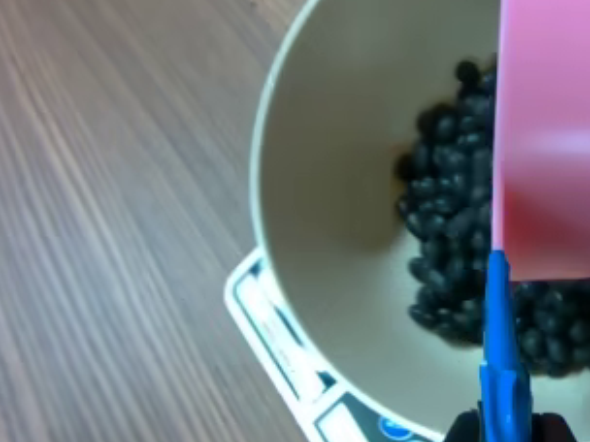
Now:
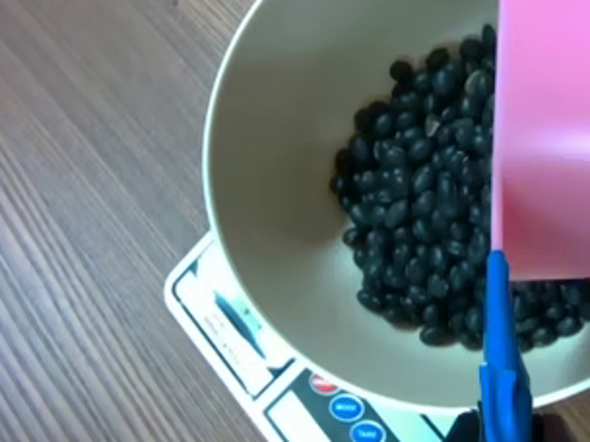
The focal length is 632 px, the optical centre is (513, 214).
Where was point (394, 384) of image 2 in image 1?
[440, 402]
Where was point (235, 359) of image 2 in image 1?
[290, 366]
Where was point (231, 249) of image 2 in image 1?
[276, 255]
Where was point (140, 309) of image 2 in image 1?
[204, 308]
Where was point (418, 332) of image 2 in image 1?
[471, 351]
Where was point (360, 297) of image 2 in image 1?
[411, 312]
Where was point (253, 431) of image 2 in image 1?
[303, 440]
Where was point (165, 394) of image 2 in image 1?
[223, 396]
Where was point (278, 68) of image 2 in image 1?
[336, 67]
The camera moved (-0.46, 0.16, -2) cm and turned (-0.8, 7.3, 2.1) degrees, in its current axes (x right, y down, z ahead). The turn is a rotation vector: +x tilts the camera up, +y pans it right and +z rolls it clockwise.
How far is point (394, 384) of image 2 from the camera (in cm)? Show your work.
Match in image 1: (440, 402)
Lens distortion: small
Corrected for the turn = (440, 402) rotated by (0.8, -7.3, -2.1) degrees = (364, 401)
Shift in x = 364 - 394 = -30 px
Pixels from centre = 364 - 513 = -149 px
Depth = (focal length * move right - pixels from centre * move ahead) / shift = (632 * (-0.46) - (-149) * (-2)) / (-30) = (-290.72 - 298) / (-30) = -588.72 / (-30) = 19.6 cm
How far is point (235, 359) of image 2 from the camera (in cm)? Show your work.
Match in image 1: (290, 366)
Lens distortion: small
Corrected for the turn = (290, 366) rotated by (0.8, -7.3, -2.1) degrees = (202, 375)
Shift in x = 202 - 235 = -33 px
Pixels from centre = 202 - 513 = -311 px
Depth = (focal length * move right - pixels from centre * move ahead) / shift = (632 * (-0.46) - (-311) * (-2)) / (-33) = (-290.72 - 622) / (-33) = -912.72 / (-33) = 27.7 cm
